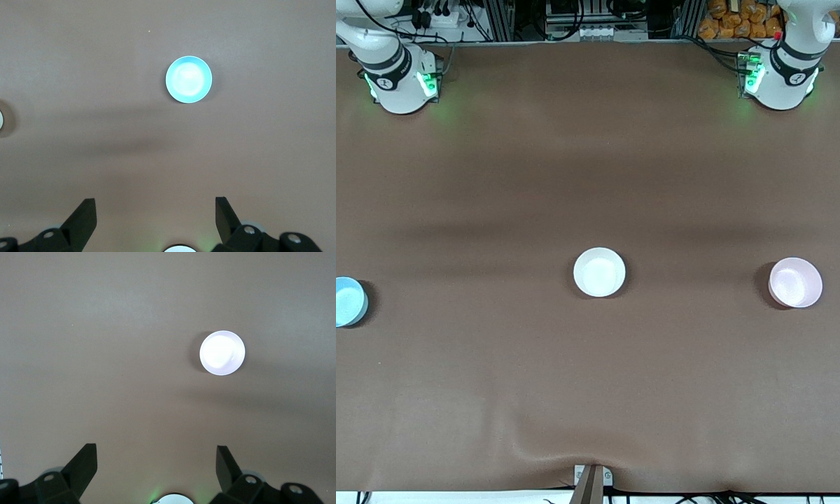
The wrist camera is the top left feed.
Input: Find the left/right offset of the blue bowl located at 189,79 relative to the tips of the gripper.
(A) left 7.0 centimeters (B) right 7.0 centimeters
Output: (B)
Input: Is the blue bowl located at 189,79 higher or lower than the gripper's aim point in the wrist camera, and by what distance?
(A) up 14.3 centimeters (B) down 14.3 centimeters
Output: (A)
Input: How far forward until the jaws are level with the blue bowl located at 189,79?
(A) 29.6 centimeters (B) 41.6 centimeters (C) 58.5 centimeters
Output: (B)
